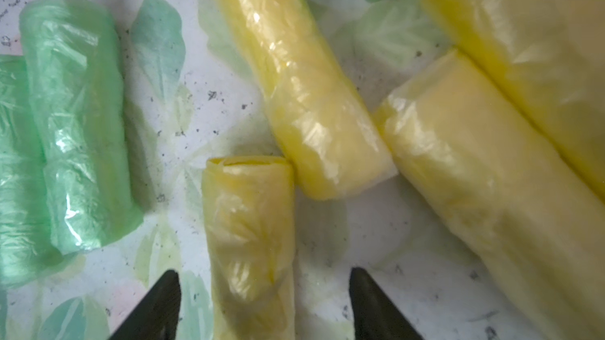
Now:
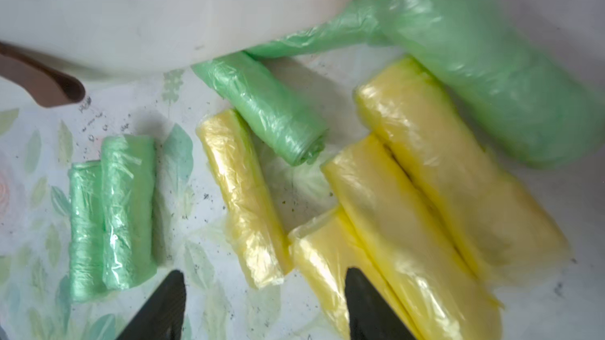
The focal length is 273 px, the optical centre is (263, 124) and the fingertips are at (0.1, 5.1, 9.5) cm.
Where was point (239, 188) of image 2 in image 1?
[293, 33]
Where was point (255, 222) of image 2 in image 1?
[329, 86]
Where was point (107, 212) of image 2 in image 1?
[44, 129]
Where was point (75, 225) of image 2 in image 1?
out of view
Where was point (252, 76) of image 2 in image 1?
out of view
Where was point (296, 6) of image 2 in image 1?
out of view
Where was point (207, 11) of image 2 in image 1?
out of view
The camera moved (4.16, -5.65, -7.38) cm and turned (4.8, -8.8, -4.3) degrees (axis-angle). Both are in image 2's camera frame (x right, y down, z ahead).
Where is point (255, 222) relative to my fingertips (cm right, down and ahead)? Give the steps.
Same point in image 1: (329, 86)
Lens distortion: small
With the camera's turn undone = (329, 86) rotated by (-4.8, 8.8, 4.3) degrees = (377, 115)
Parallax in x = 377 − 255 = 122 px
Pixels from centre = 377 − 263 = 114 px
Depth = (focal length × move right − pixels from centre × move ahead) / parallax = (273 × 4.16 − 114 × (-7.38)) / 122 = (1135.68 − (-841.32)) / 122 = 1977 / 122 = 16.2 cm
Right of the camera ≈ -0.5 cm
Down from the camera ≈ 5.4 cm
From the fingertips = (right, down, depth) − fingertips = (-0.5, 5.4, 16.2) − (0.1, 5.1, 9.5) = (-0.6, 0.3, 6.7) cm
Would the fingertips close on that exact spot? no
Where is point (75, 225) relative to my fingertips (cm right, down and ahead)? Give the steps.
Same point in image 1: out of view, so can't triangulate
Depth by eye ≈ 22.0 cm
Right of the camera ≈ -15.2 cm
Down from the camera ≈ 7.6 cm
From the fingertips = (right, down, depth) − fingertips = (-15.2, 7.6, 22.0) − (0.1, 5.1, 9.5) = (-15.3, 2.5, 12.5) cm
Would the fingertips close on that exact spot? no
